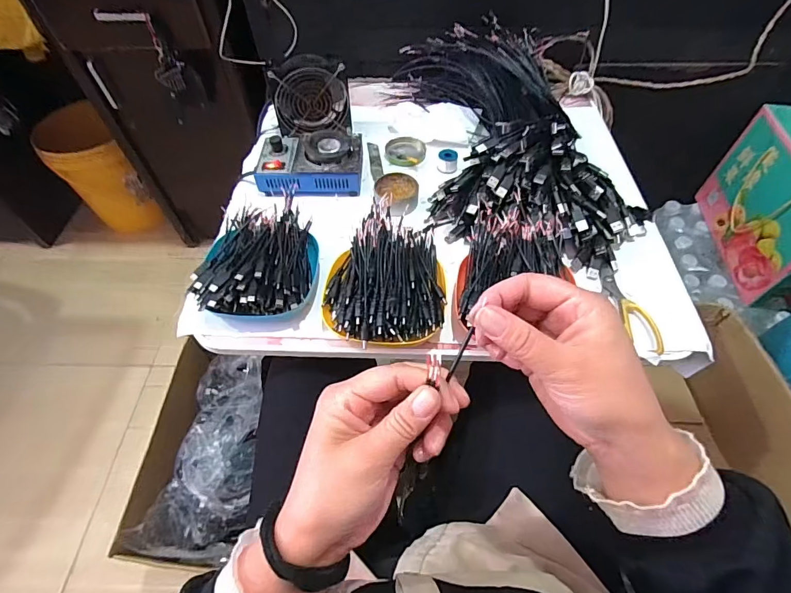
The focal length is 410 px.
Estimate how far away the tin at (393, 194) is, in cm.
59.9
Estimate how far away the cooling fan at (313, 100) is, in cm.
66.4
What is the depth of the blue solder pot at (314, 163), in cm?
61.0
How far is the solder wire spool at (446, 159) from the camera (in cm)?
64.6
